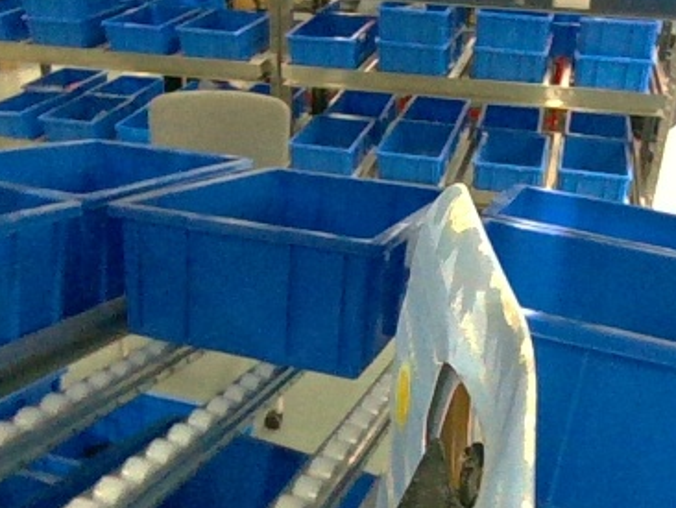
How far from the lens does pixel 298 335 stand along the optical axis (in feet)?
2.834

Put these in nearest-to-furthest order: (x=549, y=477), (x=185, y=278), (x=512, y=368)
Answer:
(x=512, y=368)
(x=549, y=477)
(x=185, y=278)

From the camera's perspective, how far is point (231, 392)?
1049mm

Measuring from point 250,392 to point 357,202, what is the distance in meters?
0.330

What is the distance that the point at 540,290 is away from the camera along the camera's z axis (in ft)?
2.978

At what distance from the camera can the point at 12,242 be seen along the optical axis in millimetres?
776

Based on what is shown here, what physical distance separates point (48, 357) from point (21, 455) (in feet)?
0.389

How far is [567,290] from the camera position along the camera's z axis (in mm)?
910

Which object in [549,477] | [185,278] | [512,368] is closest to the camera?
[512,368]

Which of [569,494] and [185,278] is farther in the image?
[185,278]

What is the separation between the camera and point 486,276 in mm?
95

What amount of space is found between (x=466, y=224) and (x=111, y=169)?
1.225 metres

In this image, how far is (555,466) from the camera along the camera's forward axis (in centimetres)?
56.8

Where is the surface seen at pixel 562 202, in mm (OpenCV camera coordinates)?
(349, -81, 1131)

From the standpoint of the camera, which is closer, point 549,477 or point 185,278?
point 549,477

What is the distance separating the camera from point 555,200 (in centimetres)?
113.3

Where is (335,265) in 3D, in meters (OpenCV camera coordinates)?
(-0.003, 0.013, 0.830)

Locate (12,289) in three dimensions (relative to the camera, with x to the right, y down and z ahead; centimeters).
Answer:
(-33.5, 3.7, 77.7)

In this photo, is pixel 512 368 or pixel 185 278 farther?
pixel 185 278

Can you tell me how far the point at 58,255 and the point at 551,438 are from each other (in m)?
0.553

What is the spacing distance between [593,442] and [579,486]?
0.042 m

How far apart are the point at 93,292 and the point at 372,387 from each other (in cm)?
45.9

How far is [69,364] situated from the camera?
0.876m
